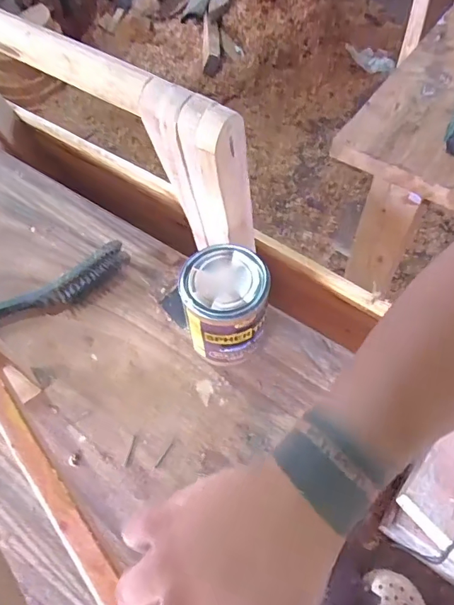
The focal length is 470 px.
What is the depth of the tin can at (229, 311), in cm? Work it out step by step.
Opposite edges: (223, 244), (223, 364)
Actual size: about 15.0 cm
Size in the image = 364 - 244 = 120 px
Distance = focal length * actual size / size in the image = 470 * 15.0 / 120 = 58.8 cm
